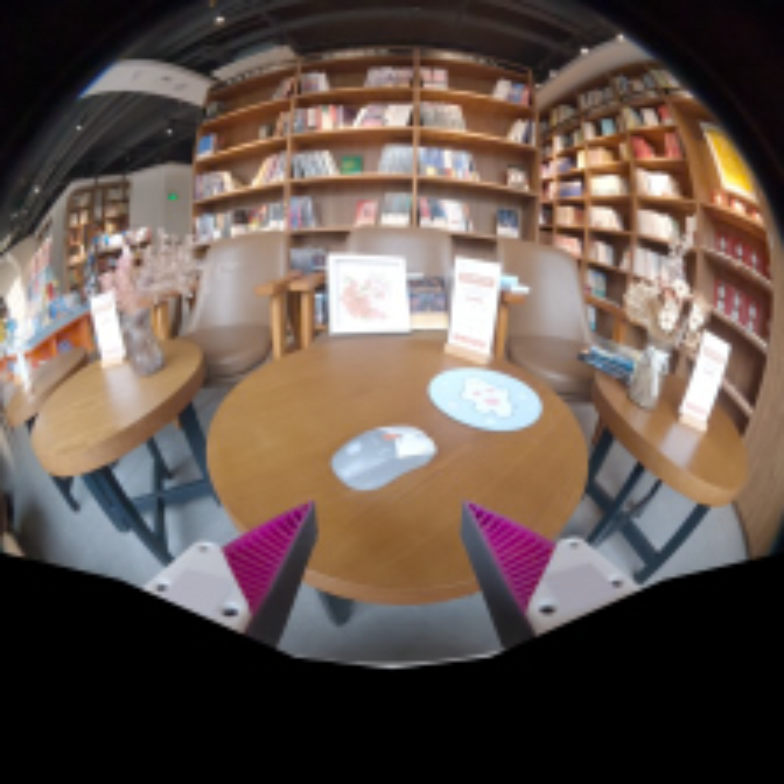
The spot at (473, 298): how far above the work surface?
Its height is 133 millimetres.
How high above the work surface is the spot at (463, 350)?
It's 16 millimetres up.
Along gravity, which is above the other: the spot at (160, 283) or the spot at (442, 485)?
The spot at (160, 283) is higher.
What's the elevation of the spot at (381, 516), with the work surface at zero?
Its height is 0 millimetres.
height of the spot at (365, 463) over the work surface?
Its height is 26 millimetres.
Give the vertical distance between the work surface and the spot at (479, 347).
It's 31 millimetres up.
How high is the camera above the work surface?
The camera is at 258 millimetres.
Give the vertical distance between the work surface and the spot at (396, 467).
Its height is 15 millimetres.
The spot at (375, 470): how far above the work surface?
Its height is 20 millimetres.
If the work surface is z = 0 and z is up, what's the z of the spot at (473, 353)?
Its height is 15 millimetres.
